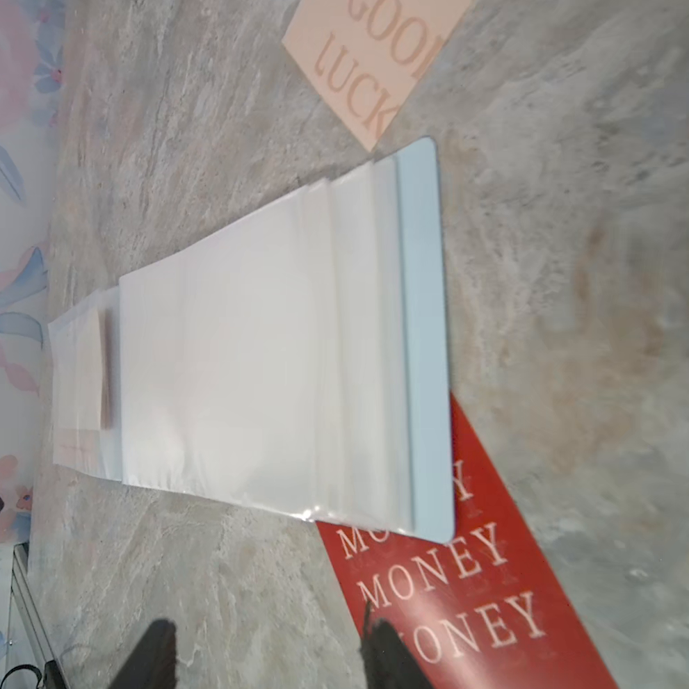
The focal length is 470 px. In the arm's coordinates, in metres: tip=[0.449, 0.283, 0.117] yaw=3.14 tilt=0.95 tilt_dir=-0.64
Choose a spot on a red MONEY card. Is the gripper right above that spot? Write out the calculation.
Red MONEY card: pixel (470, 610)
Going straight down, the gripper lands at: (502, 544)
Gap right in the picture ≈ -0.012 m
Gap up in the picture ≈ -0.025 m
Picture right, in the arm's axes = (cos(yaw), sin(yaw)) = (cos(3.14), sin(3.14)) = (-1.000, 0.002)
Picture up, in the arm's axes = (-sin(yaw), cos(yaw)) = (-0.002, -1.000)
Move = gap right × picture right + gap up × picture up = -0.012 × (-1.000, 0.002) + (-0.025) × (-0.002, -1.000) = (0.012, 0.025) m
New position = tip + move = (0.449, 0.283) + (0.012, 0.025) = (0.461, 0.308) m
Length of the move = √(0.012² + 0.025²) = 0.028 m
Lined up (within 0.02 m)? 0.028 ≥ 0.02, so no
